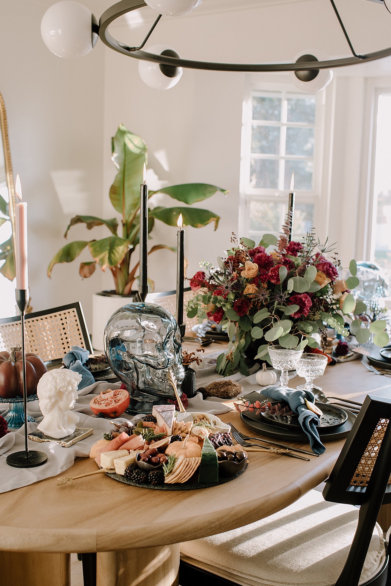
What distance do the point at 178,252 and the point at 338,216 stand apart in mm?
3067

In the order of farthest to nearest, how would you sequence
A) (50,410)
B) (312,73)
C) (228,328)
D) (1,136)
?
1. (1,136)
2. (312,73)
3. (228,328)
4. (50,410)

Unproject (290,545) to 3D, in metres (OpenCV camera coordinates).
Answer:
(0.21, 0.56, 1.20)

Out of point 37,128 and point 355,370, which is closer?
point 355,370

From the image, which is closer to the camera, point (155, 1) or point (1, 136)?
point (155, 1)

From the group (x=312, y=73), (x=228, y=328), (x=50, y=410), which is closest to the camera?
(x=50, y=410)

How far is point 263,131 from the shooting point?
4189 millimetres

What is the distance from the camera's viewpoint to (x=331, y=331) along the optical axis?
7.77 ft

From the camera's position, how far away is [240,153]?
4028 mm

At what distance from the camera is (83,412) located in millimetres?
1306

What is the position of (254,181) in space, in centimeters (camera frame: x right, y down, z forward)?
(45, -85, 423)

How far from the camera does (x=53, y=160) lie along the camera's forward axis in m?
4.09

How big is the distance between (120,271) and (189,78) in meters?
1.48

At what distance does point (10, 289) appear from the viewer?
374 cm

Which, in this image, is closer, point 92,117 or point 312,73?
point 312,73

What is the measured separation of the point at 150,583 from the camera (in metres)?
1.08

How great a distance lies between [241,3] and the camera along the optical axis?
378 centimetres

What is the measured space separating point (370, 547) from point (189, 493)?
568mm

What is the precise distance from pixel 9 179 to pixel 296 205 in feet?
6.93

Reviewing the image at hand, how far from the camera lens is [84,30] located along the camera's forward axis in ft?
5.30

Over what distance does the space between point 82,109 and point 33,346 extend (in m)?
2.77

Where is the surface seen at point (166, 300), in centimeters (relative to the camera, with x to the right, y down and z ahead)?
(-14, 4, 262)

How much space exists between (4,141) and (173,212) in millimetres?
1209
